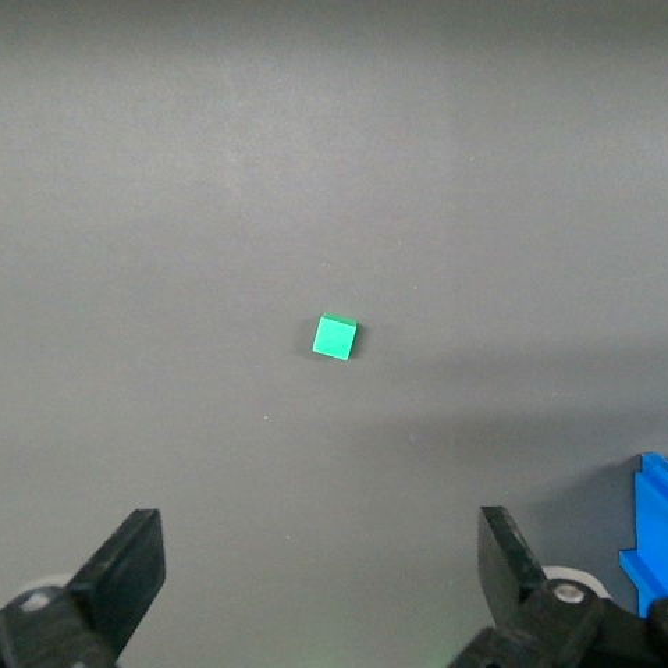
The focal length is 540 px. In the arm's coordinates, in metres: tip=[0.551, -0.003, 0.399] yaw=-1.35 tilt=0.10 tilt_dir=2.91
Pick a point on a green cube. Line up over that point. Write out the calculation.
Green cube: at (334, 337)
Spot straight below the gripper: (363, 332)
Error right in the picture ≈ -0.027 m
Error up in the picture ≈ 0.000 m
Picture right, in the arm's axes = (cos(yaw), sin(yaw)) = (cos(-1.35), sin(-1.35)) = (0.219, -0.976)
Picture up, in the arm's axes = (-sin(yaw), cos(yaw)) = (0.976, 0.219)
Move = error right · picture right + error up · picture up = -0.027 · (0.219, -0.976) + 0.000 · (0.976, 0.219) = (-0.006, 0.026) m
New position = tip + move = (0.551, -0.003) + (-0.006, 0.026) = (0.545, 0.023) m
Distance to move = √((-0.006)² + 0.026²) = 0.027 m
Already lined up (within 0.02 m)? 0.027 ≥ 0.02, so no
